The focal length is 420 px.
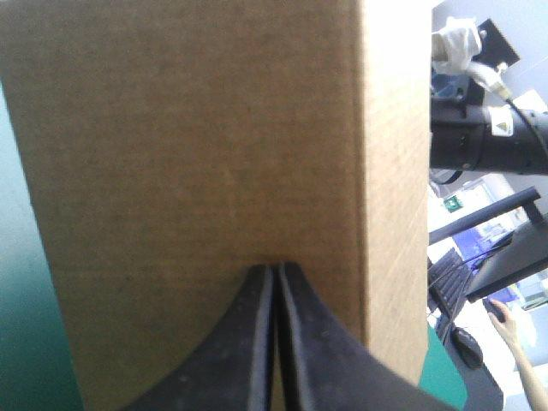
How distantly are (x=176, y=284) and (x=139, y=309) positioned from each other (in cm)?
1.8

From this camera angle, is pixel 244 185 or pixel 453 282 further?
pixel 453 282

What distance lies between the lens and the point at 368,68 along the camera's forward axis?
105 mm

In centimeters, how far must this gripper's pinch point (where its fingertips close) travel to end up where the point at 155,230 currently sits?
4.1

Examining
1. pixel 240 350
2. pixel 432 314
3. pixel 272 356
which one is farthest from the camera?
pixel 432 314

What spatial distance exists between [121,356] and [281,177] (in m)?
0.088

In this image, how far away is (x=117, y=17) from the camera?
0.112 metres

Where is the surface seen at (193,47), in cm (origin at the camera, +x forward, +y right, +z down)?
(10.9, -2.0, -3.5)

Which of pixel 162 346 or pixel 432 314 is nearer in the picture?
pixel 162 346

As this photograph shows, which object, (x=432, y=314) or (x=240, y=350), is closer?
(x=240, y=350)

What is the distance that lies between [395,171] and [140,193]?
83 mm

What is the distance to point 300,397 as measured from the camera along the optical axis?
0.204ft

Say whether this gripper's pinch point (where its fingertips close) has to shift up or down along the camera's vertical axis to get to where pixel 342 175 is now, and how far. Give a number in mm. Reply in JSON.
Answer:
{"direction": "up", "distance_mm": 34}

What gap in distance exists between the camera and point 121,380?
14.9 cm

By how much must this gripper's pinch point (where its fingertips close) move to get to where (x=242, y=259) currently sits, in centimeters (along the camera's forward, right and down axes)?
(0.3, -1.0, -0.9)

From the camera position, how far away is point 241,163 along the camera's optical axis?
115mm

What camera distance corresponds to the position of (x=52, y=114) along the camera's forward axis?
0.125 meters

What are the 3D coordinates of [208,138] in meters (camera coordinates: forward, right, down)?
(0.115, -0.017, -0.013)

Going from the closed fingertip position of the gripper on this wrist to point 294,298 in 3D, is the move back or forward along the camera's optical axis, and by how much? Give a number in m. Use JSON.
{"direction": "back", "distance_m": 0.025}

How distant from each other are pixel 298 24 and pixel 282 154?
3.2cm

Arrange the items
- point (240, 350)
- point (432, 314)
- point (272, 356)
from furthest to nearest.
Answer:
point (432, 314) → point (272, 356) → point (240, 350)

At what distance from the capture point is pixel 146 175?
4.86 inches

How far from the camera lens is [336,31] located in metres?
0.099

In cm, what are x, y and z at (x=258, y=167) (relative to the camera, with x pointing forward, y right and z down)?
(11.4, -0.3, -0.5)

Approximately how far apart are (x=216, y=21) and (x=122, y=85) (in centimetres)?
3.2

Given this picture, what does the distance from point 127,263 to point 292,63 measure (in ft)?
0.263

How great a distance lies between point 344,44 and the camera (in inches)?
3.93
